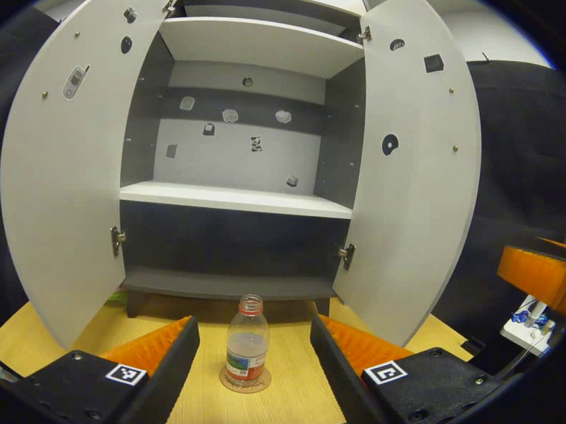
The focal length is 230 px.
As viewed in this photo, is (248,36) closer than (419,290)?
No

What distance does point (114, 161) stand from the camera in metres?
0.296

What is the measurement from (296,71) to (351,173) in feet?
1.475

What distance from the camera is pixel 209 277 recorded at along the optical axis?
439 millimetres

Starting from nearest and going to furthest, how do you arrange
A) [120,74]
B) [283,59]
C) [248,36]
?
1. [120,74]
2. [248,36]
3. [283,59]

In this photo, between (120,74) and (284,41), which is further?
(284,41)

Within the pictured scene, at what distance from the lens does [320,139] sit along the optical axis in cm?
70.2

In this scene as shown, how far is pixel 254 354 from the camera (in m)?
0.236

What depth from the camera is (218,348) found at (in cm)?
36.7

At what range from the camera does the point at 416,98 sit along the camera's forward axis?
285mm

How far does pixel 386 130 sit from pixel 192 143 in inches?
20.45

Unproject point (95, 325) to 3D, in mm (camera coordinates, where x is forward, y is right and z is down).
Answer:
(301, -384, 278)

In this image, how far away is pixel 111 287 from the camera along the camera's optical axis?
292mm

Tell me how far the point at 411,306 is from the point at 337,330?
0.229m

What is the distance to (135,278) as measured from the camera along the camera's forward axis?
0.365m

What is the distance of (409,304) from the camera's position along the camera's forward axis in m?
0.275

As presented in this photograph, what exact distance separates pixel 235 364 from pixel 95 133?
0.411 metres

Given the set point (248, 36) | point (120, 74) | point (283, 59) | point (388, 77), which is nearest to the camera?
point (120, 74)

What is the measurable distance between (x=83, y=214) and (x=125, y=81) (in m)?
0.261

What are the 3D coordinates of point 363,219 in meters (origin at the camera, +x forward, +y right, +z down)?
(0.429, 0.157, 0.016)

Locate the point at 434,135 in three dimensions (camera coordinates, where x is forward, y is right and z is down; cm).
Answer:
(26.2, 22.3, -12.3)

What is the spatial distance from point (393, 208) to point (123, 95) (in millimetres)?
506

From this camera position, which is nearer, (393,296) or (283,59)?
(393,296)
